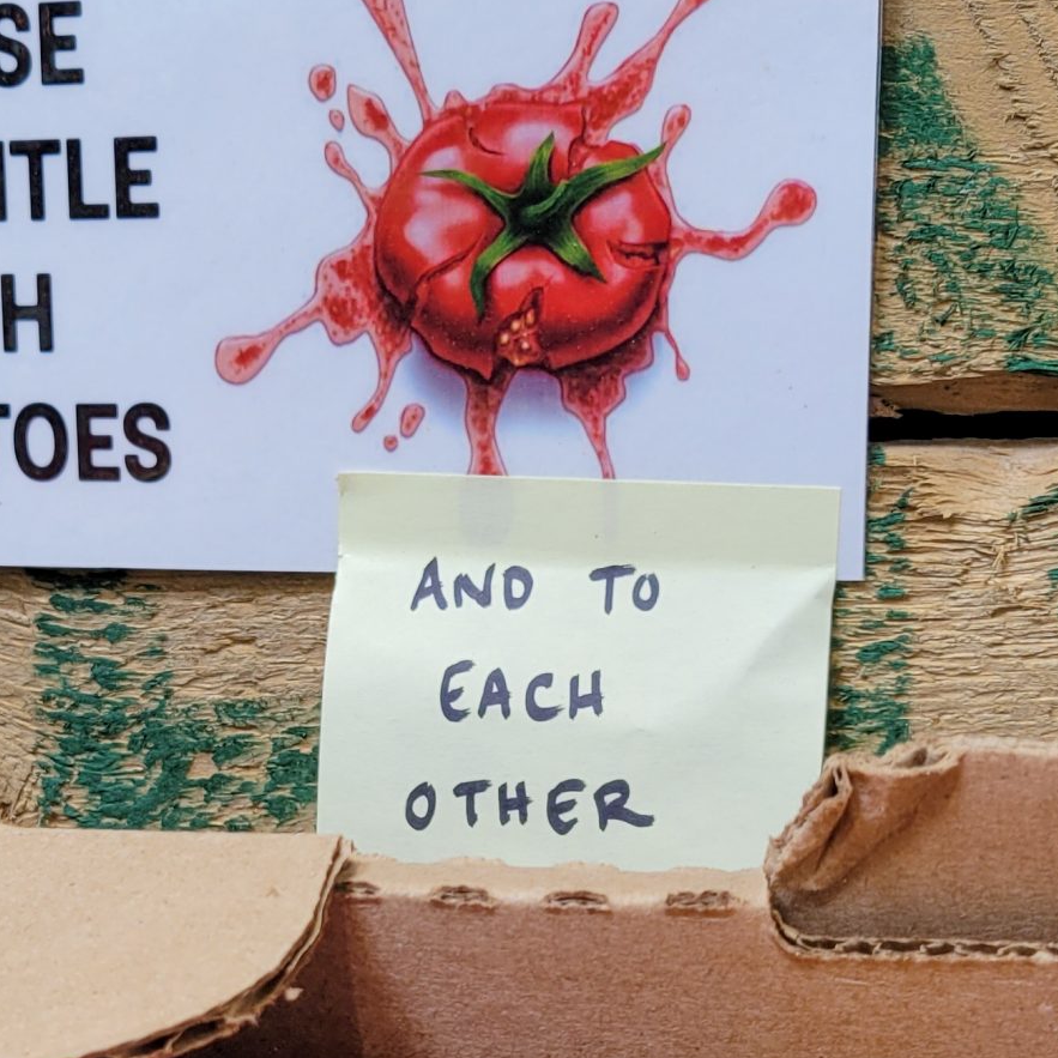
Q: Tell me the distance between the surface at (747,506) and the yellow sticky note located at (573,666). Give it in meters. Roughly is fine.
A: ~0.04 m
Q: Range to the yellow sticky note located at (573,666), in meters? Roughly is fine.
A: ~0.40 m
Q: Does the surface at (747,506) fall at a range of less than 0.2 m from the camera? (Y/N)
A: N
Q: What is the depth value of the surface at (441,481), in meters? Roughly is fine.
A: ~0.40 m
Q: Check whether the distance from the camera to the surface at (404,633) is below 0.2 m. (Y/N)
A: N
Q: From where this photo was taken, how far away is the surface at (38,216), in meters? Roughly is fine.
A: ~0.40 m
